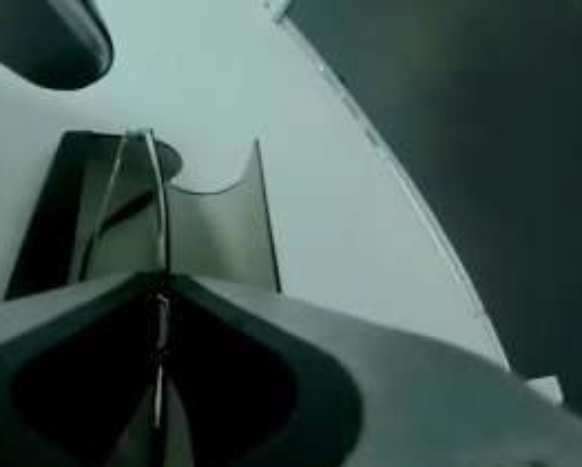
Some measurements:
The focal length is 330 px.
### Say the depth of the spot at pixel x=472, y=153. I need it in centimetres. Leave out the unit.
31.9

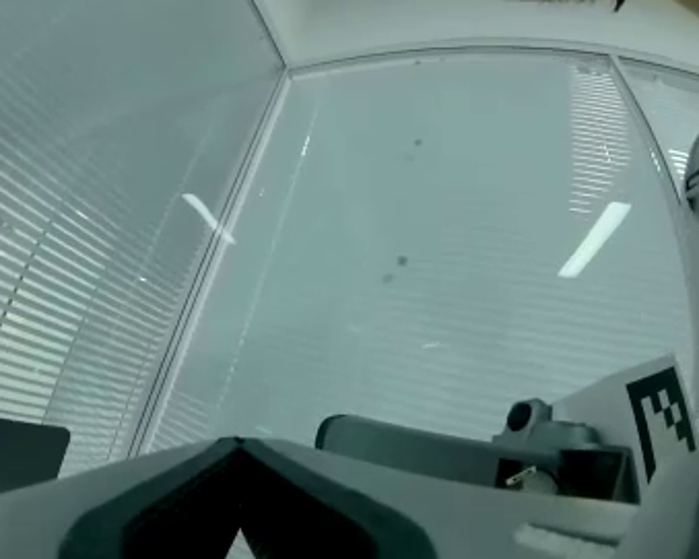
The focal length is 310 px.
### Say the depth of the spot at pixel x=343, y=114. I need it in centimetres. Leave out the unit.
92.8

